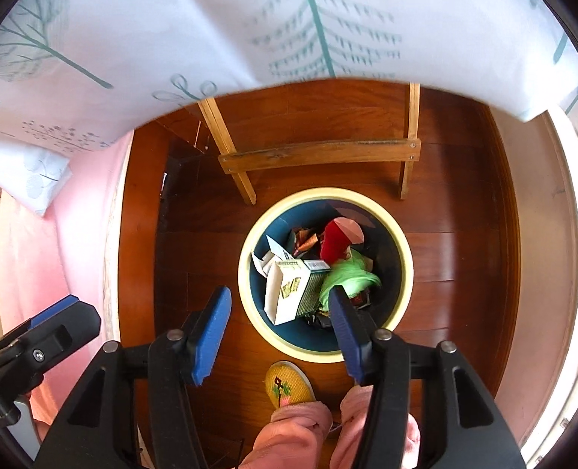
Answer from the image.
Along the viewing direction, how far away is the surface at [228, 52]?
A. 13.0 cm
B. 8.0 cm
B. 8.0 cm
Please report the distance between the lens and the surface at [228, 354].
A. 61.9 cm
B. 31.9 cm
A. 61.9 cm
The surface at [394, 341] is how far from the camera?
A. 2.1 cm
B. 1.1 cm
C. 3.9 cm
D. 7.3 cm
D. 7.3 cm
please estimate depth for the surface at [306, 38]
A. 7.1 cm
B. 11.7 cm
A. 7.1 cm
